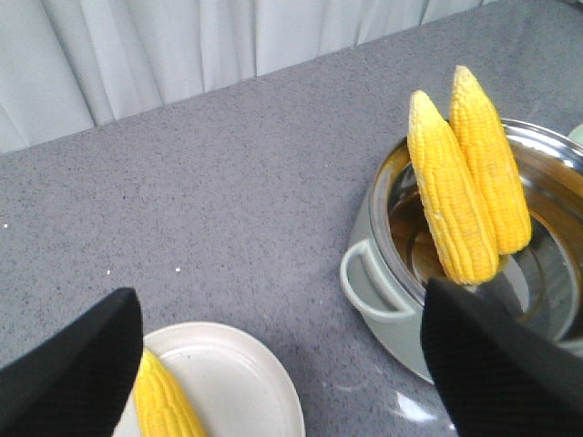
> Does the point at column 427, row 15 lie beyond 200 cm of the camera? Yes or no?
No
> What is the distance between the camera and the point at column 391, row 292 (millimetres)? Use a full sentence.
The range from the camera to the point at column 391, row 292 is 359 mm.
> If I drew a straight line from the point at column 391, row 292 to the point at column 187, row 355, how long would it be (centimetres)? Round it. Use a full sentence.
The estimated distance from the point at column 187, row 355 to the point at column 391, row 292 is 21 cm.
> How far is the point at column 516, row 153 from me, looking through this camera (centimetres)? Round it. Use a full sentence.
Relative to the camera, the point at column 516, row 153 sits at a depth of 45 cm.
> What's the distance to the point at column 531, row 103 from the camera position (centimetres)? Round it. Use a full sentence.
The point at column 531, row 103 appears at a camera distance of 67 cm.
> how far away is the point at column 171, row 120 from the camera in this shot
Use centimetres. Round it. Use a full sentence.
The point at column 171, row 120 sits 64 cm from the camera.
